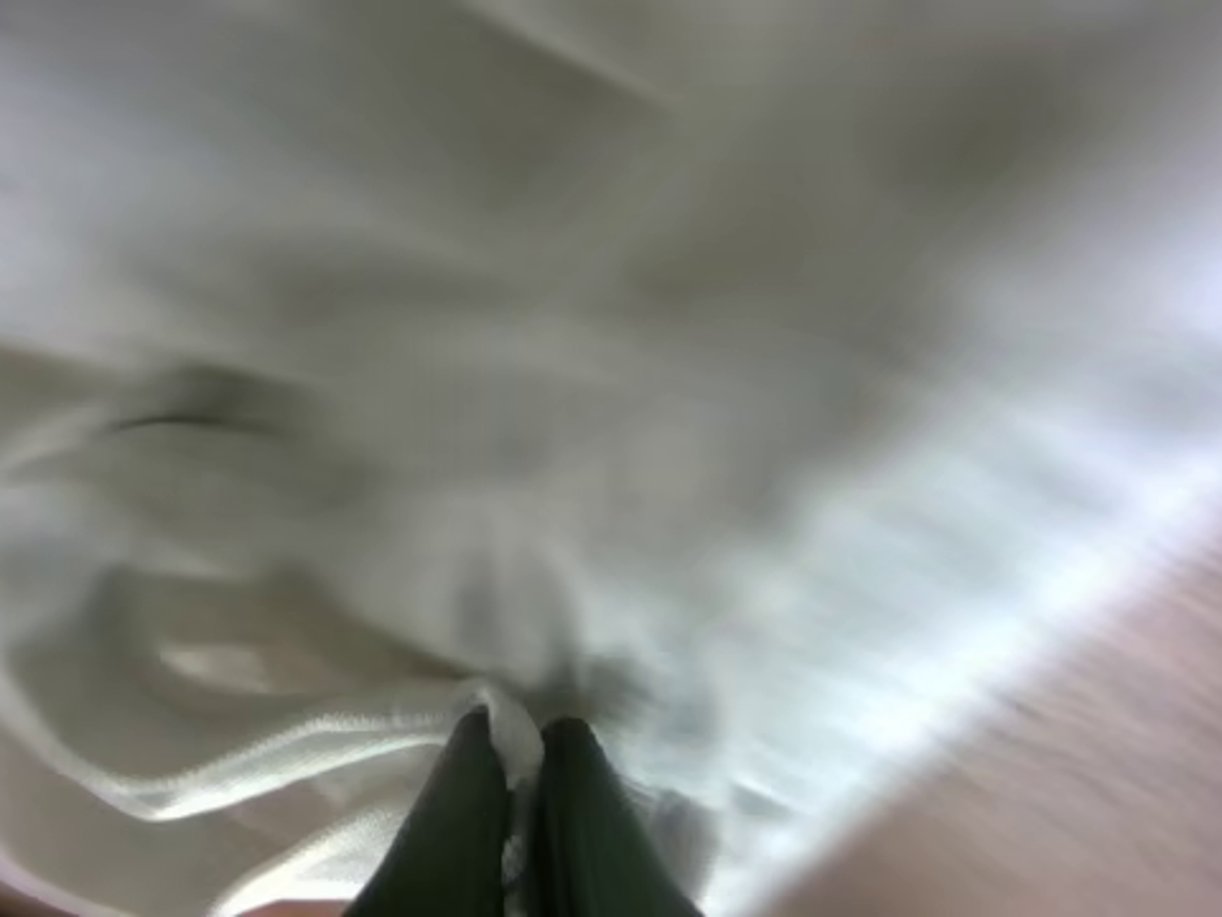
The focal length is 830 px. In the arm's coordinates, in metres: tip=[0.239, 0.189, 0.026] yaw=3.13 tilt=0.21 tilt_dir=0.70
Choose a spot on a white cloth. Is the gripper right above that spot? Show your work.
White cloth: at (365, 365)
Going straight down, the gripper lands at: (557, 563)
Error right in the picture ≈ -0.028 m
Error up in the picture ≈ 0.030 m
Picture right, in the arm's axes = (cos(yaw), sin(yaw)) = (cos(3.13), sin(3.13)) = (-1.000, 0.012)
Picture up, in the arm's axes = (-sin(yaw), cos(yaw)) = (-0.012, -1.000)
Move = error right · picture right + error up · picture up = -0.028 · (-1.000, 0.012) + 0.030 · (-0.012, -1.000) = (0.028, -0.030) m
New position = tip + move = (0.239, 0.189) + (0.028, -0.030) = (0.267, 0.159) m
Length of the move = √(0.028² + (-0.030)²) = 0.041 m
Lined up (within 0.02 m)? 0.041 ≥ 0.02, so no
